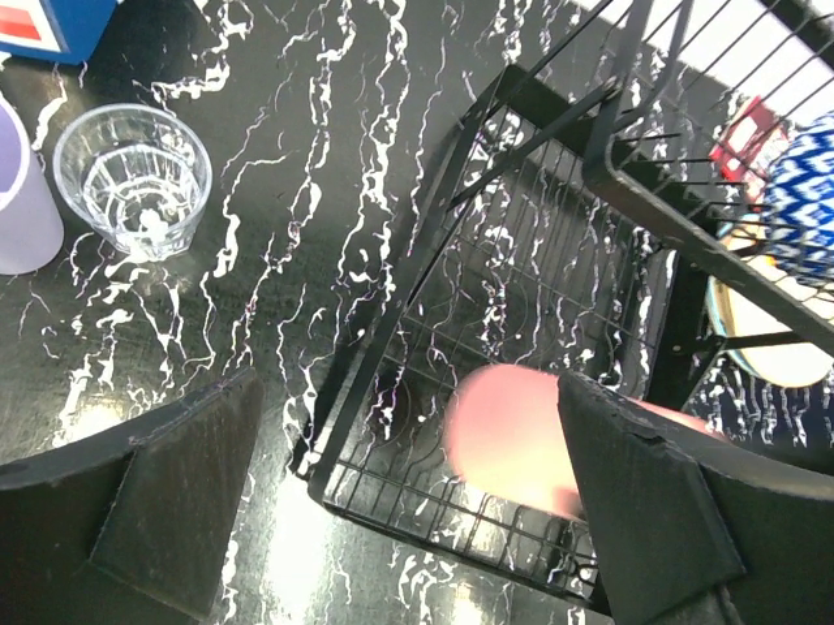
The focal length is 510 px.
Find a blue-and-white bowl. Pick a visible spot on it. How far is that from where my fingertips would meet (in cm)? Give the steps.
Where the fingertips would meet: pixel (412, 383), depth: about 14.9 cm
Blue-and-white bowl: pixel (798, 214), depth: about 30.9 cm
Ahead = object depth - fingertip depth = 30.9 - 14.9 = 16.0 cm
Right of the fingertips: about 23.5 cm
Down from the fingertips: about -8.3 cm
Straight-line distance = sqrt(ahead^2 + right^2 + down^2) = sqrt(16.0^2 + 23.5^2 + (-8.3)^2) = 29.6 cm
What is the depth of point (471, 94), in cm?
51.2
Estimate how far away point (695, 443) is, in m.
0.092
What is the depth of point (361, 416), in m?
0.417
